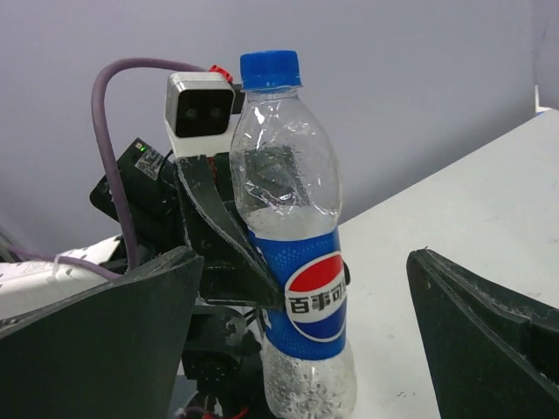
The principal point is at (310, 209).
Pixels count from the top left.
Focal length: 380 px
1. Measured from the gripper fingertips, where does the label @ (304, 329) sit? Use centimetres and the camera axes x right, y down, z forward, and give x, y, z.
(-0.1, 4.9, 6.3)
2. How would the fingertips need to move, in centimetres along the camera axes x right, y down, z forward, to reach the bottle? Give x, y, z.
(-1.2, -4.4, 4.1)
